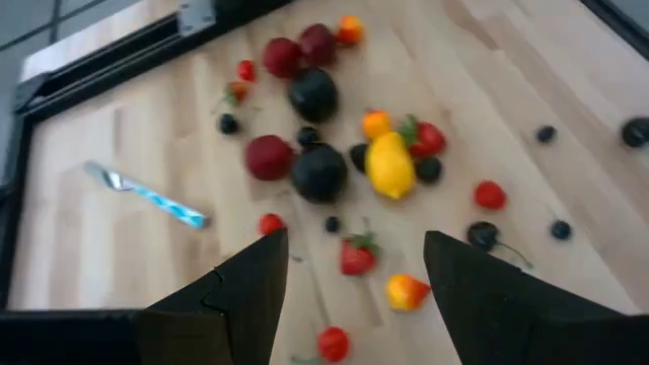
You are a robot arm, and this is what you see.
Judging by the camera view, is the yellow lemon located at (390, 165) within 0.1 meters of the gripper's fingertips, straight-line? (Y/N)
N
Should the gripper move down or up in the image if it needs to back off from the strawberry located at (357, 252)?
up
Advancing 0.06 meters: do the gripper fingertips stop short of the strawberry located at (357, 252)? (Y/N)
Y
